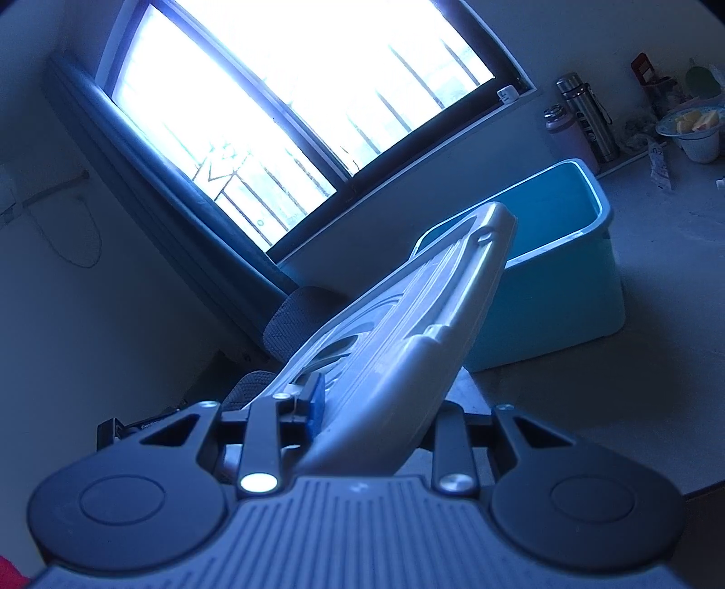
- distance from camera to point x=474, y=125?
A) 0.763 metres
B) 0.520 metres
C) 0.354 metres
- A)
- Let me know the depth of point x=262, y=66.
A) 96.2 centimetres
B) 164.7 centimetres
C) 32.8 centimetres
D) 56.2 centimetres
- A)
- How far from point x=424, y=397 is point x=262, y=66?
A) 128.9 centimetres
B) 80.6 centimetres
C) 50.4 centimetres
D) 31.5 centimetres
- A)
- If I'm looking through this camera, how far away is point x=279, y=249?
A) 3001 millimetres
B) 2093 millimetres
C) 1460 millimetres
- C)
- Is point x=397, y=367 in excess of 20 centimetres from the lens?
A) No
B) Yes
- A)
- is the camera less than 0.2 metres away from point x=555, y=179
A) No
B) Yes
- A)
